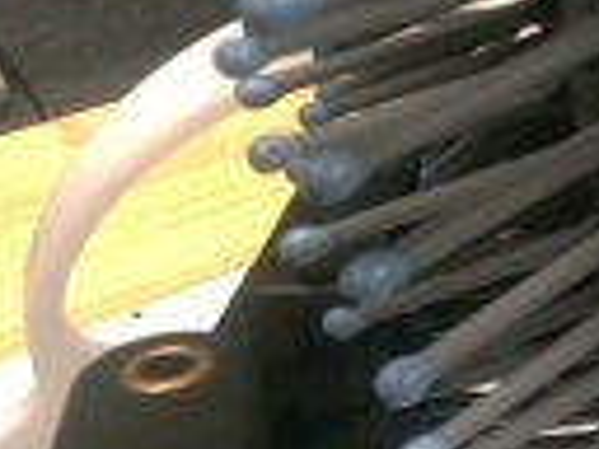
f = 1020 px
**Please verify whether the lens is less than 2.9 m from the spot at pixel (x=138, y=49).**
yes

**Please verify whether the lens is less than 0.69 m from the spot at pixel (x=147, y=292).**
yes

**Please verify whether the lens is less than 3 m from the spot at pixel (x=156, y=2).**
yes

